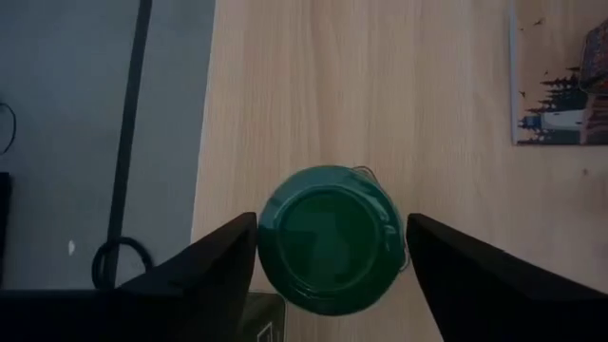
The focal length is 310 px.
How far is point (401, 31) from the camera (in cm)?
20.3
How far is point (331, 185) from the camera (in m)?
0.10
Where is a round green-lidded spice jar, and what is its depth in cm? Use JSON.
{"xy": [329, 240], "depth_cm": 9.7}
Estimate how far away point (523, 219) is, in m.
0.30
